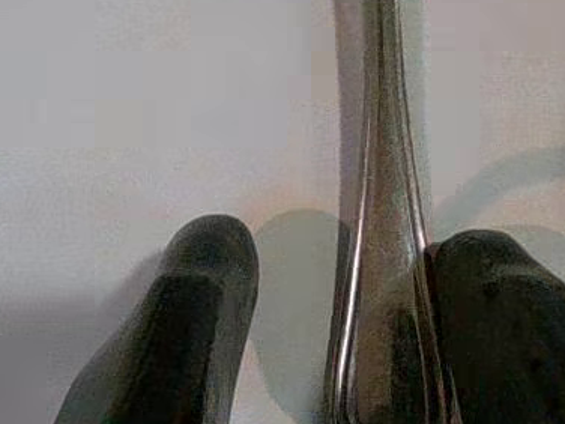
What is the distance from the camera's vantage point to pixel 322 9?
0.119 meters

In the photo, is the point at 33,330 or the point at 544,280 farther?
the point at 33,330

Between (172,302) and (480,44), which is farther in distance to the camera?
(480,44)

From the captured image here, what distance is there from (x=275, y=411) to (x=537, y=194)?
5.9 cm

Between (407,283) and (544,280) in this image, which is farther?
(407,283)

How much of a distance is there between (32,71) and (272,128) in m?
0.054

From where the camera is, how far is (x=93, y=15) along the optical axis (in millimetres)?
129

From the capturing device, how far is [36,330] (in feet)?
0.365

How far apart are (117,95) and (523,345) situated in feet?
0.297

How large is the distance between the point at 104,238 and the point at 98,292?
1.1cm

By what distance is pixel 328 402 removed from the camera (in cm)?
9.8

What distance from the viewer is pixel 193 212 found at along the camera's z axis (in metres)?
0.113

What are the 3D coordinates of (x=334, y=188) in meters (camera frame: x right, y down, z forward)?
(0.009, -0.004, 0.111)

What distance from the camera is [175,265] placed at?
86 mm

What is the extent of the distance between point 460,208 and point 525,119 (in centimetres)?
2.1

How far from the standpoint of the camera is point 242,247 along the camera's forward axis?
9.9 centimetres

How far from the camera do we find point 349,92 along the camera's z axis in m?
0.116

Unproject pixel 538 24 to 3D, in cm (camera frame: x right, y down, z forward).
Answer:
(4.7, -3.4, 11.1)

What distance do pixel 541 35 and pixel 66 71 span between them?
9.4 centimetres

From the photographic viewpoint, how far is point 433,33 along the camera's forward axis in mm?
115

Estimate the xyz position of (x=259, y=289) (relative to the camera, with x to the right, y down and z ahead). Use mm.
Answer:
(-4, 13, 105)
